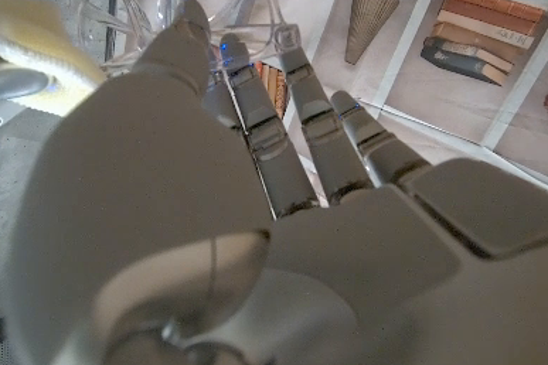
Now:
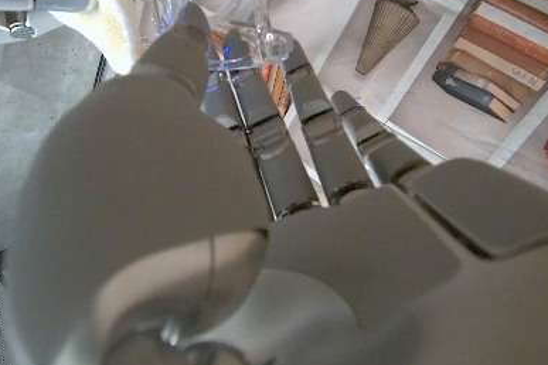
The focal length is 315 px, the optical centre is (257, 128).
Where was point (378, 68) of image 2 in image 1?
[367, 55]
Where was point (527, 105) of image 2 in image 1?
[520, 65]
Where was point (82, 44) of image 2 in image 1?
hidden
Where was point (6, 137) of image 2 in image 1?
[17, 188]
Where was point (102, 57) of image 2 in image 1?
hidden
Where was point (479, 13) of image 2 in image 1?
out of view
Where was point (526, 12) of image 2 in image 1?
out of view
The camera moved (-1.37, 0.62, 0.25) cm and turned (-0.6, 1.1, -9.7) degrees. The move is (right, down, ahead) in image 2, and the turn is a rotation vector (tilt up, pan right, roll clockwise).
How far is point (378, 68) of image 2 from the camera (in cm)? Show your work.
In image 1: (367, 55)
Lens distortion: small, but non-square pixels can throw off triangulation
Estimated depth ~ 55.0 cm
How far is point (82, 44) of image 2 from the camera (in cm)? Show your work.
In image 1: hidden, so can't triangulate
Estimated depth ~ 96.3 cm
